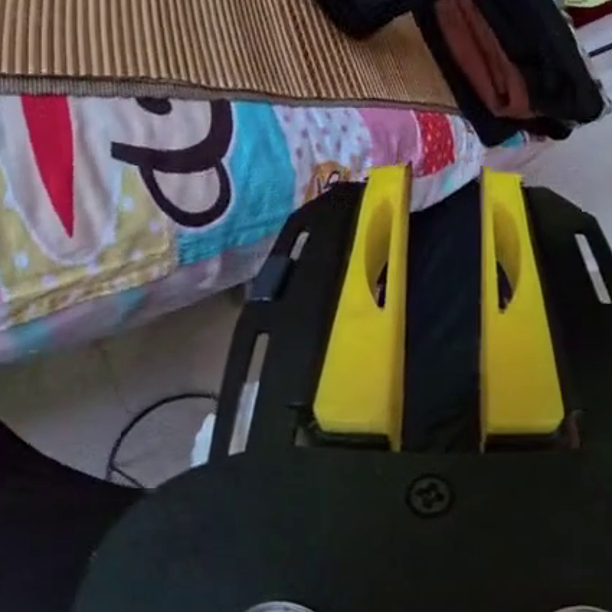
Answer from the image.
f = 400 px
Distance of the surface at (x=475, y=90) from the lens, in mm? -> 661 millimetres
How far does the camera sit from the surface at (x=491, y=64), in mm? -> 632 millimetres
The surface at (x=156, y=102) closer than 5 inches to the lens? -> no
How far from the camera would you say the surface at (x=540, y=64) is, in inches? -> 23.6 inches
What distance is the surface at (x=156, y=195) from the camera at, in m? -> 0.299 metres
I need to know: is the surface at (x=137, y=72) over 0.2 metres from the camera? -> yes
